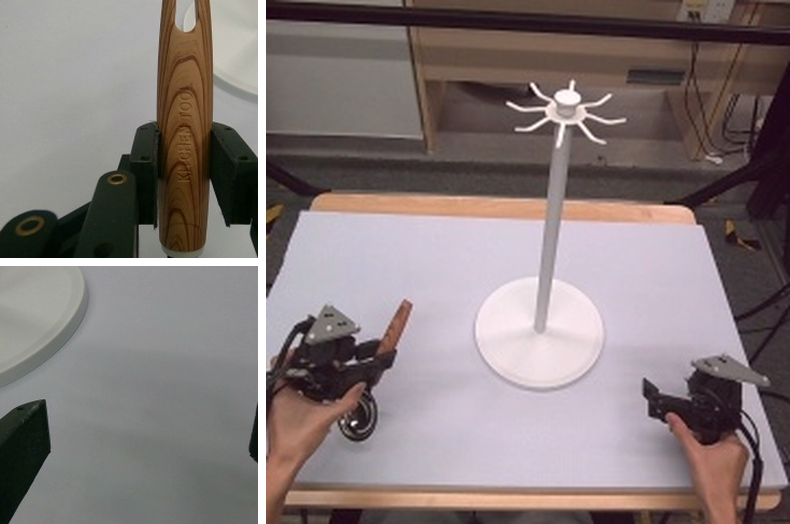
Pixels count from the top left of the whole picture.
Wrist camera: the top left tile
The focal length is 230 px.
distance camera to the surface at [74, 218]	6.9 cm
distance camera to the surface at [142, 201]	7.7 cm
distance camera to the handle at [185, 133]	9.2 cm
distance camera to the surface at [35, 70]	27.1 cm
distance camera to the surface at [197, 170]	9.3 cm
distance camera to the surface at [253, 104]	22.8 cm
